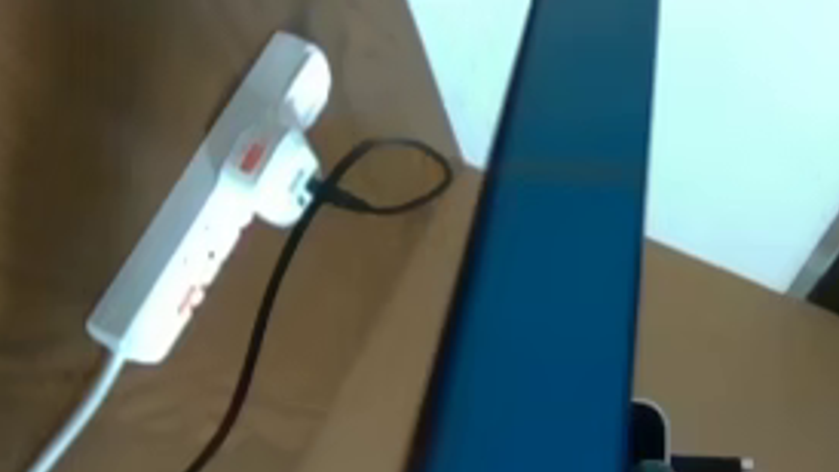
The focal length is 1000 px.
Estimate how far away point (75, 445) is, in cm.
57.1
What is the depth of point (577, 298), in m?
0.078
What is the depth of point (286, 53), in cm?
59.0
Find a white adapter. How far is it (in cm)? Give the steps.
Position in the image: (249, 179)
Endpoints: (134, 359), (327, 61)
Apparent span = sqrt((327 - 134)^2 + (359 - 61)^2) = 355 px
Actual span: about 20.5 cm
Depth = focal length * actual span / apparent span = 1000 * 20.5 / 355 = 57.7 cm
